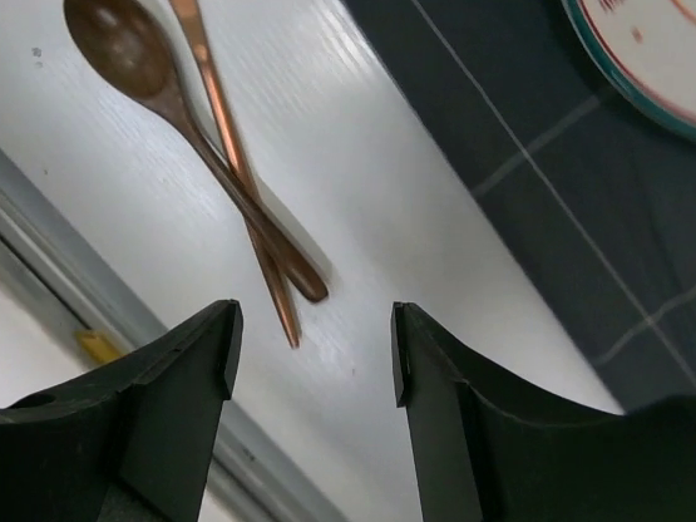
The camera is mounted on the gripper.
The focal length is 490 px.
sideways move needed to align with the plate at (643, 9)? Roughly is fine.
12 cm to the right, roughly.

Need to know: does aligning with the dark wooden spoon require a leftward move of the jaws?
yep

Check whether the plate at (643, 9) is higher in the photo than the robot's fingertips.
Yep.

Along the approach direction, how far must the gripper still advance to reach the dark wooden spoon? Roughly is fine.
The dark wooden spoon is 11 cm ahead.

